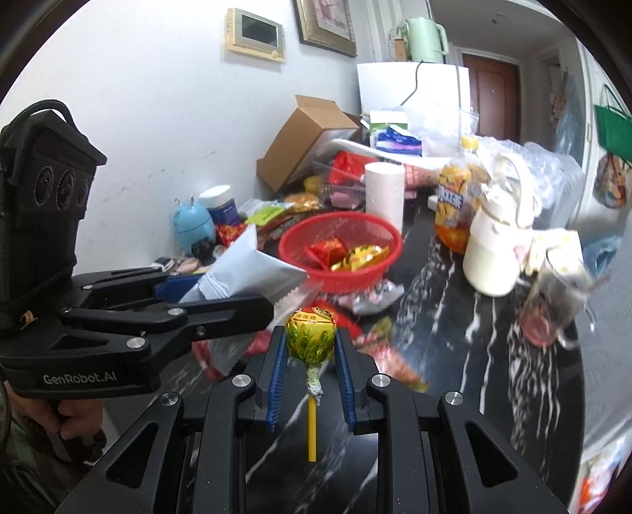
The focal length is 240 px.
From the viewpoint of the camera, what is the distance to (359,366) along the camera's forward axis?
0.089 meters

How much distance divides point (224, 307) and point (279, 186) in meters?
0.576

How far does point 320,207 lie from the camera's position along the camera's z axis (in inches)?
22.37

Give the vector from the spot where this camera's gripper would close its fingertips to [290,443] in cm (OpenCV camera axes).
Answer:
(-2.1, 12.8, 6.0)

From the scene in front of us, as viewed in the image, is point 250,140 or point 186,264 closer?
point 186,264

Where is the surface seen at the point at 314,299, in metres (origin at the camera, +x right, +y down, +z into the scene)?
(0.004, 0.039, 0.321)

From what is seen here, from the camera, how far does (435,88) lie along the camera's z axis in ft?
2.308

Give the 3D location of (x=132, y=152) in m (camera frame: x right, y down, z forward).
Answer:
(-0.341, -0.224, 0.331)

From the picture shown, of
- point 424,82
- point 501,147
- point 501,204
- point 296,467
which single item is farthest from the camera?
point 424,82

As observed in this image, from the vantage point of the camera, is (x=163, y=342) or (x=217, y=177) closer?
(x=163, y=342)

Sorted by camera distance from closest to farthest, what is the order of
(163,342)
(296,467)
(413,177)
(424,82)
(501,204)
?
(163,342) < (296,467) < (501,204) < (413,177) < (424,82)

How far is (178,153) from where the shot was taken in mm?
421

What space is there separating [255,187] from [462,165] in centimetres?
53.2

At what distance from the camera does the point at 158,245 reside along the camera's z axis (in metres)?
0.441

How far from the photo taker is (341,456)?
0.568 ft

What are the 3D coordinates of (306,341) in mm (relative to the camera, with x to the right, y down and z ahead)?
(-2, 33, 108)

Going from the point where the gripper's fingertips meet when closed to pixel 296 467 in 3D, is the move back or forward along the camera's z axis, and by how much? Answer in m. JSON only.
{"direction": "forward", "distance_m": 0.039}

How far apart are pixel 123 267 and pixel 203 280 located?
1.327 feet

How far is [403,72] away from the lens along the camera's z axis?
2.365ft

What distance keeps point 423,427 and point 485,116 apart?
408.2cm

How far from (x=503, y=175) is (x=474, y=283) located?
16.5 centimetres

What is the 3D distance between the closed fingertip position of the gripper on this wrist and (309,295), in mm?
170

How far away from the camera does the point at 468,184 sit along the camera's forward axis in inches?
11.81

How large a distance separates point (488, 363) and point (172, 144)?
651 mm

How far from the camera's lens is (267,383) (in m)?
0.076

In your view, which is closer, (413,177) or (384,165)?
(384,165)

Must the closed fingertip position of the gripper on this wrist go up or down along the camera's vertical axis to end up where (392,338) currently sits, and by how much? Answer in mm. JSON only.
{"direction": "down", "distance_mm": 45}
